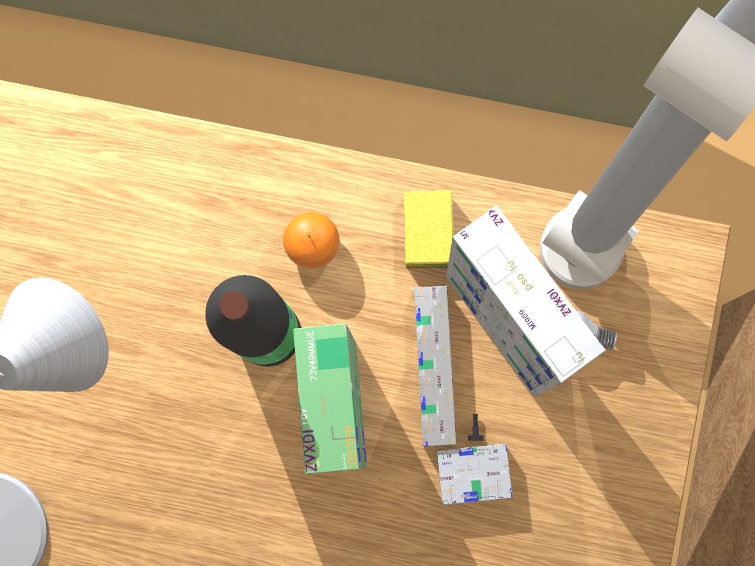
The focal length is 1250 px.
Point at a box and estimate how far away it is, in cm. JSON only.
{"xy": [435, 366], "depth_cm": 160.0}
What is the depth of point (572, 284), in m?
1.614
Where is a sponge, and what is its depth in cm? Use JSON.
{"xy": [428, 228], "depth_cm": 162.4}
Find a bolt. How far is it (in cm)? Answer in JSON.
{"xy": [475, 430], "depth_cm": 161.1}
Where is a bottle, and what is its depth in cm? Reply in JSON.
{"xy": [251, 320], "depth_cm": 137.3}
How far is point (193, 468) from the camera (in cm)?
162.8
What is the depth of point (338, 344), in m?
1.413
